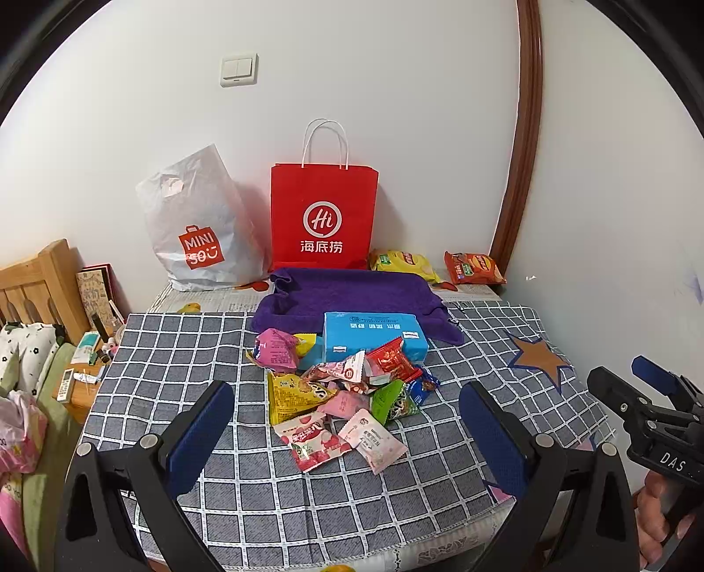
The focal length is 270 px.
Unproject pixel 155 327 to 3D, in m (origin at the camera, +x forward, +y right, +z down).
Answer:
(0.420, -0.366, 0.041)

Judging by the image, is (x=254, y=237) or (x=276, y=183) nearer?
(x=276, y=183)

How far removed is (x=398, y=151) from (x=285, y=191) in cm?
31.2

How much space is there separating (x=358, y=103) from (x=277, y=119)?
0.195 meters

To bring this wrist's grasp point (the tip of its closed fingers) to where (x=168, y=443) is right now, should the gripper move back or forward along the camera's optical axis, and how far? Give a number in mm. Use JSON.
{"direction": "back", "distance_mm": 70}

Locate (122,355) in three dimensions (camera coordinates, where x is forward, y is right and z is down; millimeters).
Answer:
(353, -401, 89)

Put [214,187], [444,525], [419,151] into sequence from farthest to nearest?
[419,151] > [214,187] > [444,525]

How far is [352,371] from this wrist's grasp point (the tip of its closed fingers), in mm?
198

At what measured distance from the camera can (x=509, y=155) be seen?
62.9cm

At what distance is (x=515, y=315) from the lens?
0.598 metres

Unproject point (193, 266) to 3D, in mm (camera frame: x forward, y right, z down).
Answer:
(531, -344, -88)

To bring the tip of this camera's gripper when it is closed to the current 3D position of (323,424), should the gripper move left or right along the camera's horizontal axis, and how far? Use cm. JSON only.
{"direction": "left", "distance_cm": 2.9}

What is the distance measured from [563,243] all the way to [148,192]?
3.287 ft

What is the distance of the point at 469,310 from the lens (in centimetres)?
58.8

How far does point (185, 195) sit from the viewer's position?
41.9 cm

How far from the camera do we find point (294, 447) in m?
0.273

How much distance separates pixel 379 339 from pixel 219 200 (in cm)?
40.0

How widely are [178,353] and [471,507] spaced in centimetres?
48.9

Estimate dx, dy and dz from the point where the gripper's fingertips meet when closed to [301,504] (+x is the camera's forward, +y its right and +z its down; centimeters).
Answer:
(9.6, -4.9, 17.6)

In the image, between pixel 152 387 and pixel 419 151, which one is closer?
pixel 152 387

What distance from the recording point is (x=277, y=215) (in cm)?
55.5

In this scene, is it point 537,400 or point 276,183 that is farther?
point 276,183

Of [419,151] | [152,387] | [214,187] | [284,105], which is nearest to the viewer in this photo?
[152,387]

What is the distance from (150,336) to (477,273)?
0.823 meters

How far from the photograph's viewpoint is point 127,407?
10.63 inches

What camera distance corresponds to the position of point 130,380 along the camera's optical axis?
1.030 feet

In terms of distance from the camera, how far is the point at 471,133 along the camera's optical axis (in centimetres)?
58.5
